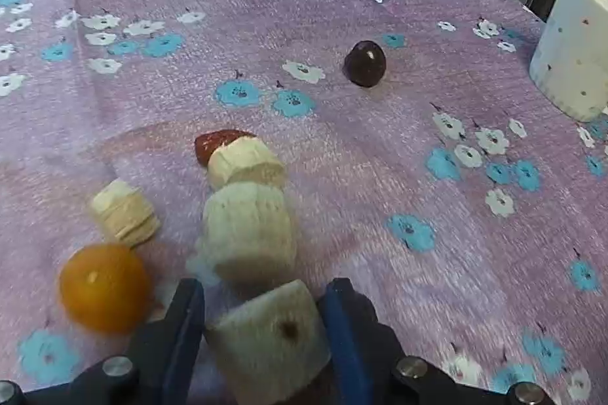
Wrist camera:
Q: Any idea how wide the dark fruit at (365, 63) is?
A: About 2.5 cm
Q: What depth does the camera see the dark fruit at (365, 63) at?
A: About 22.4 cm
